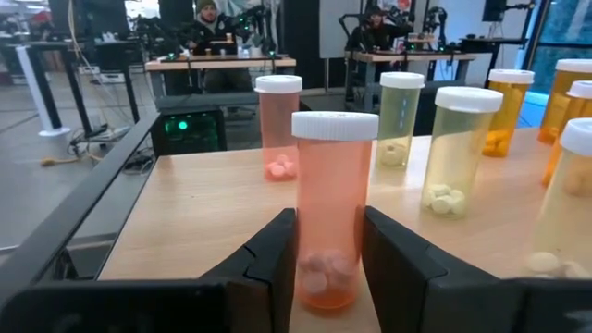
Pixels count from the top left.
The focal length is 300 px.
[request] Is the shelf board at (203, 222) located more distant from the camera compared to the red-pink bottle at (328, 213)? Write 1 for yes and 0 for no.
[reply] 1
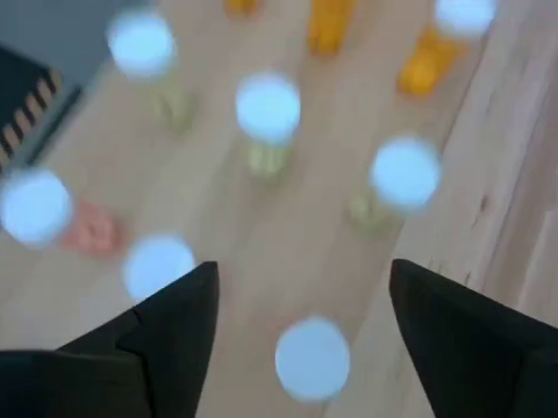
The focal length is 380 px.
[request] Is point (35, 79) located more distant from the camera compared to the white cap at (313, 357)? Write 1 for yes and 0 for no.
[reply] 1
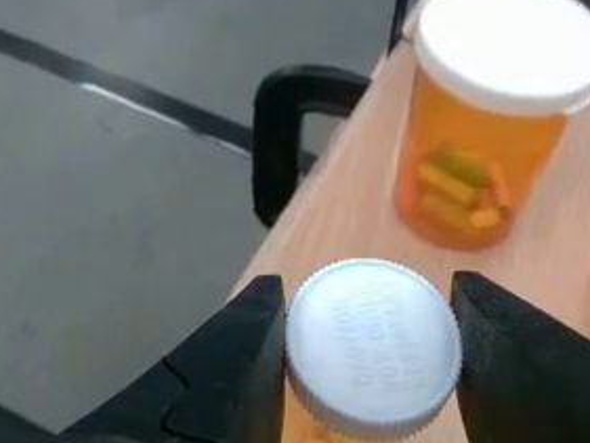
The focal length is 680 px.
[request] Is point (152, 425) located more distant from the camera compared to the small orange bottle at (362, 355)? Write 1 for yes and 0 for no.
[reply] 0
